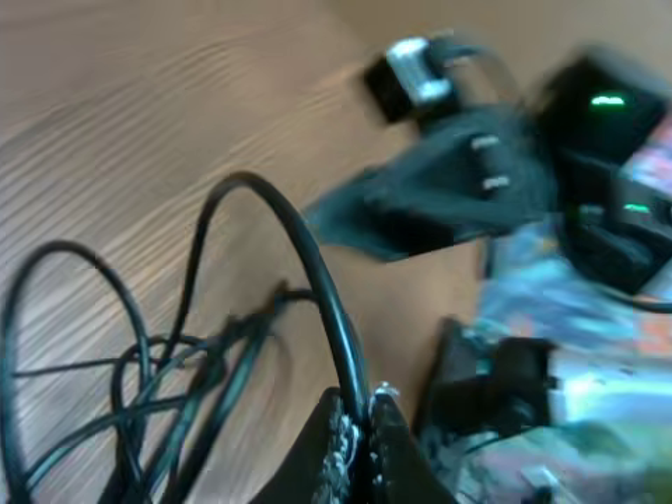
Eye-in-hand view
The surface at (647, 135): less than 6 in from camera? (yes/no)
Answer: No.
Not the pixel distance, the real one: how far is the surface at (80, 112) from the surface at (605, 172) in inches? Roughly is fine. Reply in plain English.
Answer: The 3D distance between the surface at (80, 112) and the surface at (605, 172) comes to 18 in.
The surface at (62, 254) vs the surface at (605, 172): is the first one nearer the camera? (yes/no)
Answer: No.
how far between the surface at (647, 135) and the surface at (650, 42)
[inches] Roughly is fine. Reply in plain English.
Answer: Going straight from the surface at (647, 135) to the surface at (650, 42) covers 23 in.
